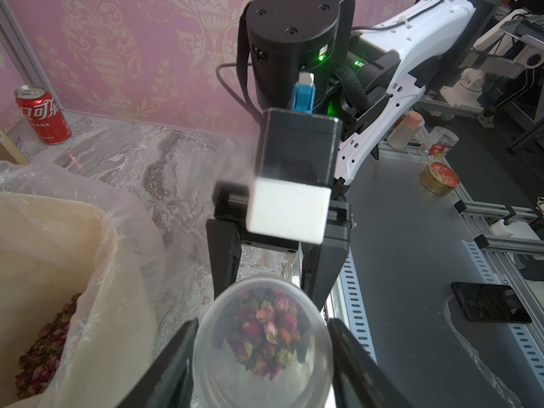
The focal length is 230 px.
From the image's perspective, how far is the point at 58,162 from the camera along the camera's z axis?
0.524 meters

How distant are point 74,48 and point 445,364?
1074 millimetres

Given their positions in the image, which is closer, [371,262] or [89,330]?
[89,330]

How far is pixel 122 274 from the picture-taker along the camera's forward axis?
0.183 metres

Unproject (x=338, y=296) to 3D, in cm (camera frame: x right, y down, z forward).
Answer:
(13.6, 17.8, 48.1)

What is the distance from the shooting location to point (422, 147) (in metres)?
0.851

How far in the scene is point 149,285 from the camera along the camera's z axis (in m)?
0.222

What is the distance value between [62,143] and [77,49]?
236 millimetres

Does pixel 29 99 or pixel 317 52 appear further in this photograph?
pixel 29 99

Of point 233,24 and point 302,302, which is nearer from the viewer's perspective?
point 302,302

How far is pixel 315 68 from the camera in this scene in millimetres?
146

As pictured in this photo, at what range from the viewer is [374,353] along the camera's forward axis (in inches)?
17.10

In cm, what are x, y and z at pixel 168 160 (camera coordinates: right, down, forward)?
(-27.4, -10.9, 59.6)

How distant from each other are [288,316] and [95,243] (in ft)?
0.738

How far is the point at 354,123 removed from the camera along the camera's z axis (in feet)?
0.699

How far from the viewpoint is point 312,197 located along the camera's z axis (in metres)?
0.085

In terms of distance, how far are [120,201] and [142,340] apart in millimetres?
121
